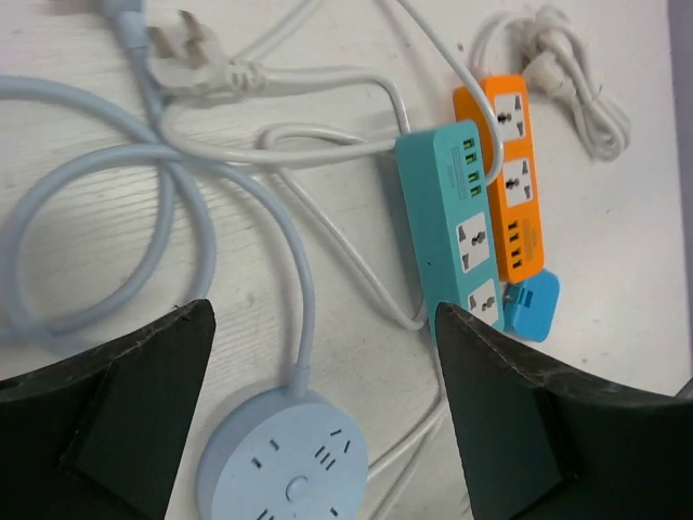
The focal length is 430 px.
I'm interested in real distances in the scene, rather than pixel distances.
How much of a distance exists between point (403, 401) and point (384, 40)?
259 mm

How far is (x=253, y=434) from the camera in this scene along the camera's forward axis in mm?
226

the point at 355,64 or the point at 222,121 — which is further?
the point at 355,64

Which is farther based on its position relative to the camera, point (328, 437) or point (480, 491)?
point (328, 437)

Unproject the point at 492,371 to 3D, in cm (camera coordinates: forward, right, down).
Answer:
(9.5, 3.4, 2.4)

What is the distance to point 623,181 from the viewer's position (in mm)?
480

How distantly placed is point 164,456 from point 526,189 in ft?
1.042

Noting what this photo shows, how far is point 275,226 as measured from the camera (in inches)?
10.09

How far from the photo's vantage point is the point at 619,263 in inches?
19.24

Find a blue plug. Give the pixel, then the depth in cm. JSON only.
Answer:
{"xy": [534, 306], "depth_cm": 37.5}

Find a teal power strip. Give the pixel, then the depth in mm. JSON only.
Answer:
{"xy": [455, 234], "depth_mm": 270}

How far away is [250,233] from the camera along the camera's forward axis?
0.248 meters

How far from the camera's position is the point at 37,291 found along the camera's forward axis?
0.194 metres

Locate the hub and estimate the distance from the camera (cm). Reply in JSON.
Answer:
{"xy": [287, 466], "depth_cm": 23.8}

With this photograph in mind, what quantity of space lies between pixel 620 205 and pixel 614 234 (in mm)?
36

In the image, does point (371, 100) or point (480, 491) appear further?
point (371, 100)

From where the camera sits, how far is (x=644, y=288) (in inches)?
20.75

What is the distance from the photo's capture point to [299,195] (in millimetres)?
258

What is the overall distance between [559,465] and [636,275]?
0.554 m

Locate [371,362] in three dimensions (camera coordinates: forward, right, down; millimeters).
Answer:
(302, 24, 70)
